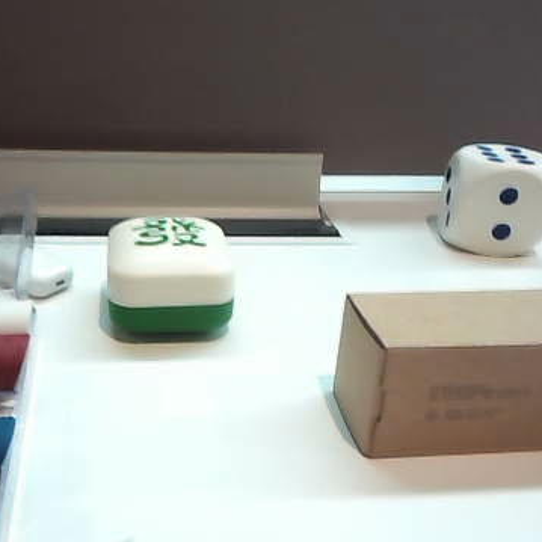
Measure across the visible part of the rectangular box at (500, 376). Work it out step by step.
True span: about 9.1 cm
Opposite edges: (498, 290), (502, 451)
Apparent span = sqrt((502 - 498)^2 + (451 - 290)^2) = 161 px
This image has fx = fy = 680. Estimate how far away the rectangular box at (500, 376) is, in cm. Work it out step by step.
Distance from the camera = focal length * true span / apparent span = 680 * 9.1 / 161 = 38.4 cm
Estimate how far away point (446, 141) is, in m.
0.739
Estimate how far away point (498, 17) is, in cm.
67.6
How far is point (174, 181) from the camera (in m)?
0.696
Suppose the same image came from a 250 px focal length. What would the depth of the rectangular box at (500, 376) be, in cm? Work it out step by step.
Distance from the camera = focal length * true span / apparent span = 250 * 9.1 / 161 = 14.1 cm
